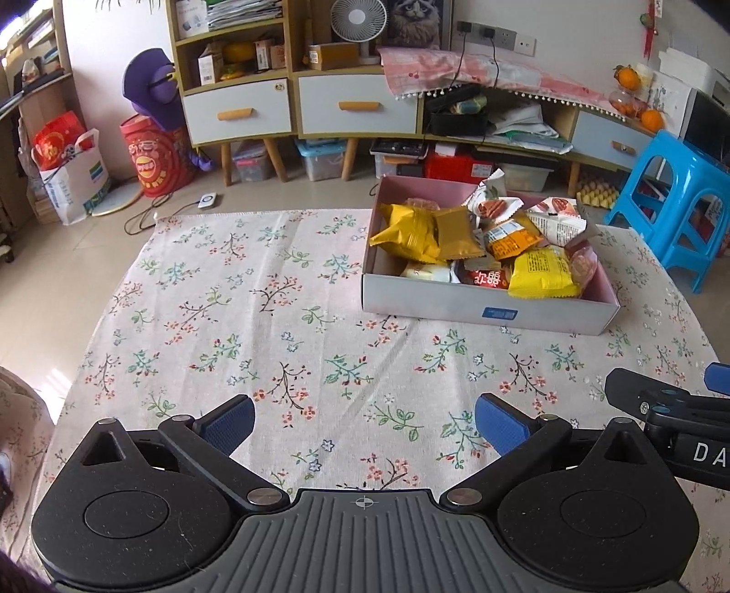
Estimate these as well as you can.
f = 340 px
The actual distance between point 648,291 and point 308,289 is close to 0.439 m.
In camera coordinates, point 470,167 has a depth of 1.039 m.
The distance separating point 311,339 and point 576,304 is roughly 0.242 m.
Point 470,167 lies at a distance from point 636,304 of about 0.863 m.
